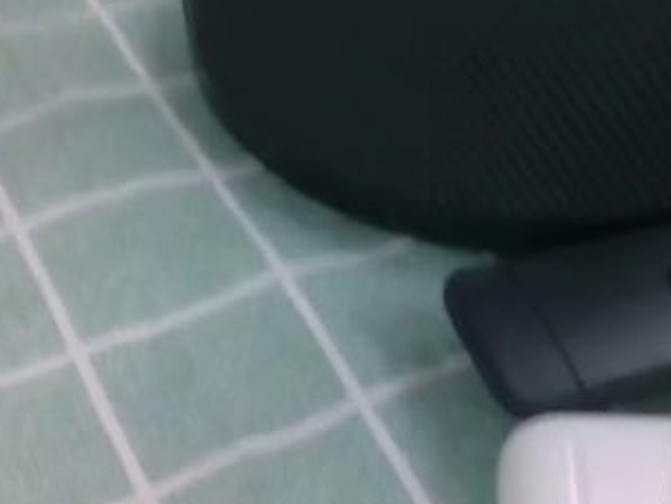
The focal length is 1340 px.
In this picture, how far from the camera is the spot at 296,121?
31 centimeters

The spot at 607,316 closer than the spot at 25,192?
yes

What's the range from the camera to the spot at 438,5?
26 centimeters

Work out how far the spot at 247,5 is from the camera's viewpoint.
29 centimeters

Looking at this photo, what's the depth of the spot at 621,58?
26 centimeters

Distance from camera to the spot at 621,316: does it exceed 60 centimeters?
no

